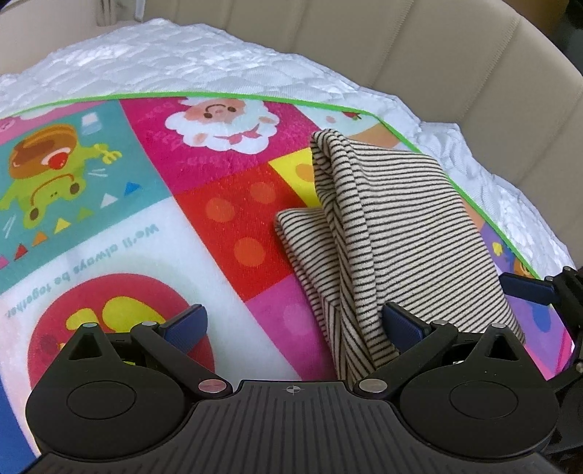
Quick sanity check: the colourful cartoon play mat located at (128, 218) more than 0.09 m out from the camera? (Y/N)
Y
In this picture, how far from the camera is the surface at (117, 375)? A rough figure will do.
0.06 m
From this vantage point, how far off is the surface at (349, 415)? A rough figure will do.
0.05 m
